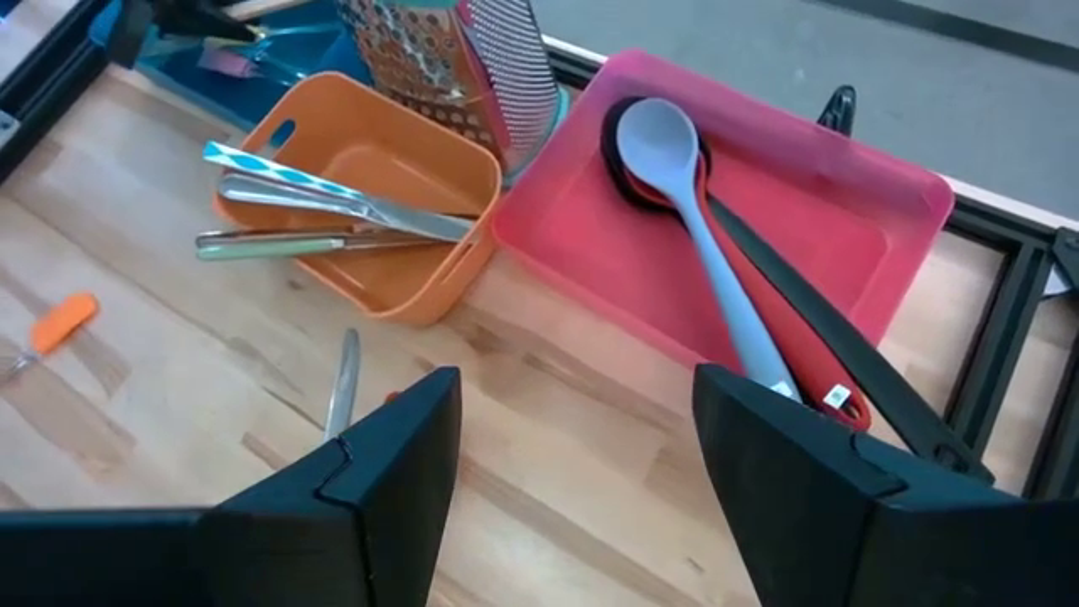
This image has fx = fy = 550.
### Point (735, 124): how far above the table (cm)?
4 centimetres

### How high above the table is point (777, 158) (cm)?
2 centimetres

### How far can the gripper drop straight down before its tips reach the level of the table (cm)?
29 centimetres

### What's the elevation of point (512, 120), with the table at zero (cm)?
6 centimetres

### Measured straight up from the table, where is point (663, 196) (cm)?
4 centimetres

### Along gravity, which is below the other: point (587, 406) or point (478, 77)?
point (587, 406)

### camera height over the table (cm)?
40 centimetres

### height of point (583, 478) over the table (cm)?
0 centimetres

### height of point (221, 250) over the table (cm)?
7 centimetres

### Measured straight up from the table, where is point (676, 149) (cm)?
5 centimetres

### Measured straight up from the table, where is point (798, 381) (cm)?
8 centimetres

